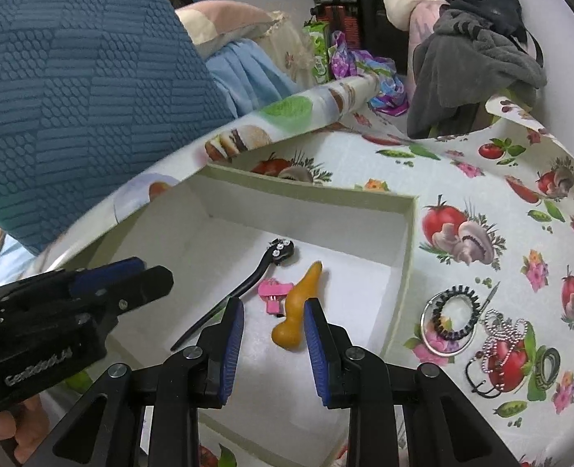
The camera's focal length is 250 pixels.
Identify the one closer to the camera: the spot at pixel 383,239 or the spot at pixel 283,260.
spot at pixel 383,239
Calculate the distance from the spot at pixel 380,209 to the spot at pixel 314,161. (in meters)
0.187
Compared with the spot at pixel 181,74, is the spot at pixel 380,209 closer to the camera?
yes
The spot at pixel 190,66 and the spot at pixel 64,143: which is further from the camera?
spot at pixel 190,66
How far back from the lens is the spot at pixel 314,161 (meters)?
0.337
